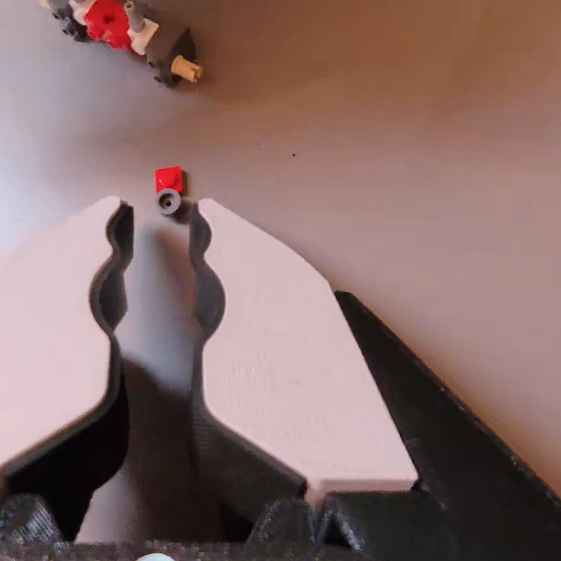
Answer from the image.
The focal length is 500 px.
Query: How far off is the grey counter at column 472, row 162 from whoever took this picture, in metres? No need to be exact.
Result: approximately 0.15 m
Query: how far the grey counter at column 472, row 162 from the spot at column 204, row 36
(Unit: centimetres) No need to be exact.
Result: approximately 9 cm
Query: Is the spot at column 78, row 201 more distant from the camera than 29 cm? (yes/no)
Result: no
